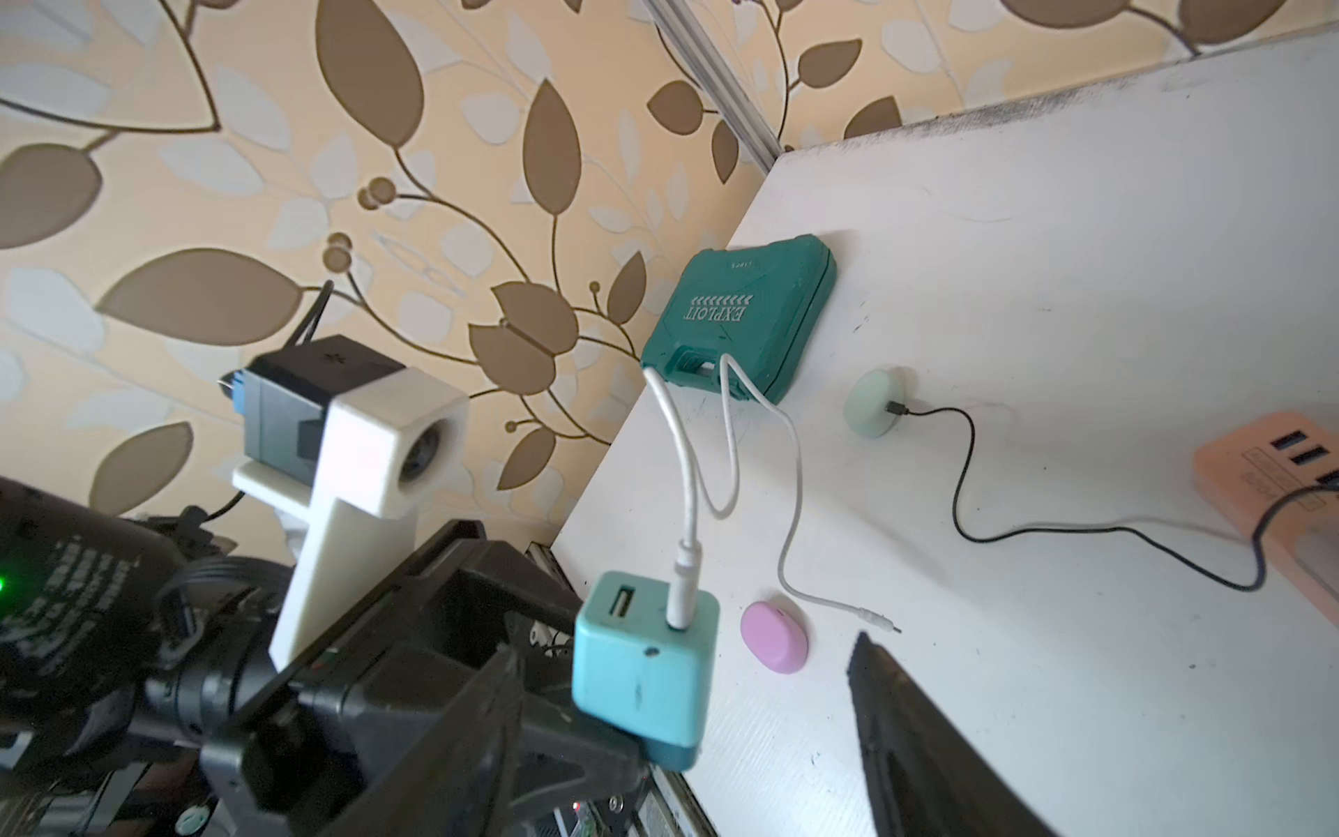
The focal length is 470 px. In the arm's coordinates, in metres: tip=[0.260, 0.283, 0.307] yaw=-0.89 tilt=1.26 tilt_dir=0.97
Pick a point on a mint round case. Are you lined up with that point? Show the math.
Mint round case: pixel (880, 402)
Spot straight below the gripper: (1032, 772)
Offset right in the image ≈ -0.015 m
Offset up in the image ≈ 0.255 m
Image right, in the arm's axes = (cos(yaw), sin(yaw)) = (cos(-0.89), sin(-0.89)) = (0.629, -0.777)
Image up, in the arm's axes = (-sin(yaw), cos(yaw)) = (0.777, 0.629)
Move = offset right × image right + offset up × image up = -0.015 × (0.629, -0.777) + 0.255 × (0.777, 0.629) = (0.189, 0.172) m
Goal = tip + move = (0.260, 0.283) + (0.189, 0.172) = (0.449, 0.455) m
Length of the move = √(0.189² + 0.172²) = 0.256 m
Lined up (within 0.02 m)? 0.256 ≥ 0.02, so no
